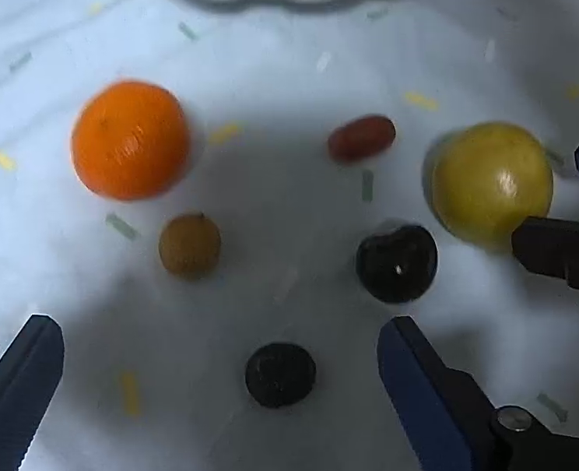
I want to know how far the surface at 289,398 is from the camera. Tell me briefly.
=> Looks like 0.144 m.
What is the depth value of the small dark fruit at pixel 280,374? Tell me briefly.
=> Around 0.144 m.
Find the depth of the dark plum at pixel 397,263. Tell me briefly.
=> About 0.154 m.
Estimate depth: the surface at 158,9. Tell me briefly.
=> Approximately 0.225 m.
Need to know the nearer one: the brown round fruit at pixel 191,246 or the red oblong fruit at pixel 362,138. Answer in a sentence.
=> The brown round fruit sits closer.
What's the z-distance of the light blue cloth at pixel 39,32 from the camera? Answer in a sentence.
=> That's 0.215 m.
